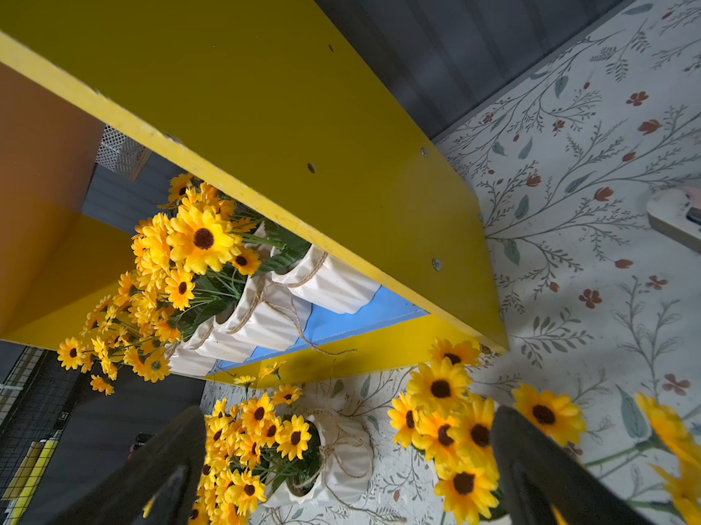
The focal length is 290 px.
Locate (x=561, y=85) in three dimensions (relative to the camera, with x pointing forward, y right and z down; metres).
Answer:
(0.378, 0.277, -0.216)

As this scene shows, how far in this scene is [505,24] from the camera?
1.356 feet

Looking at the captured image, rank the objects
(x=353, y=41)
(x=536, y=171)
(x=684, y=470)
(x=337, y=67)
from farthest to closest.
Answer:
1. (x=353, y=41)
2. (x=536, y=171)
3. (x=337, y=67)
4. (x=684, y=470)

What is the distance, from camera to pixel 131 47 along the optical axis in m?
0.12

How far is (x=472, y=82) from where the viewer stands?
0.48 meters

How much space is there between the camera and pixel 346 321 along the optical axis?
0.30 meters

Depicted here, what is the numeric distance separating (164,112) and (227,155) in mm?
27

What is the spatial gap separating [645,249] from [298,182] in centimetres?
30.8

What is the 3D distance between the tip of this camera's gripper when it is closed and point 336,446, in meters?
0.28

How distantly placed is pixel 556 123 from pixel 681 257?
0.20 metres

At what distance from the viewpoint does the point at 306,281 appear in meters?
0.25

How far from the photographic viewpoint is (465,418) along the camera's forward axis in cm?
17.0

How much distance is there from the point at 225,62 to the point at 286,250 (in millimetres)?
145

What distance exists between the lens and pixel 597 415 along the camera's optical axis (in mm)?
243

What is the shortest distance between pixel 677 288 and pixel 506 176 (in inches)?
8.17

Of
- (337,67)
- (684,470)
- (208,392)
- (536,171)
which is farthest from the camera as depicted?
(208,392)

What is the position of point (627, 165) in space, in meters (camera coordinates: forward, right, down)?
(0.292, 0.279, -0.092)

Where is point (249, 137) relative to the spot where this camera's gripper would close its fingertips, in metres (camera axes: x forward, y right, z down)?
(0.050, -0.052, -0.107)

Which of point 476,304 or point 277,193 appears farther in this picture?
point 476,304

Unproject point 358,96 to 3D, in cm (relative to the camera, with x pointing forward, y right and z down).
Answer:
(24.7, 0.7, -13.2)

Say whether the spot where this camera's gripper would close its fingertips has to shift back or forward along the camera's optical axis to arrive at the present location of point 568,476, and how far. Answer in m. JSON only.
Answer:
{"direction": "back", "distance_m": 0.029}

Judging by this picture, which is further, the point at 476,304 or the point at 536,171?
the point at 536,171

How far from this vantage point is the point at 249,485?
0.969 ft

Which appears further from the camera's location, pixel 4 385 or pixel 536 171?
pixel 4 385

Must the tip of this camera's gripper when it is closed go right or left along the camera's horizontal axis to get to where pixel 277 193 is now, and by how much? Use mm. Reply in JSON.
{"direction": "left", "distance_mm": 38}

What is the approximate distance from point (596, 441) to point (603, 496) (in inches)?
9.70

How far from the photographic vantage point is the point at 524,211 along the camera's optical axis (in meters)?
0.35
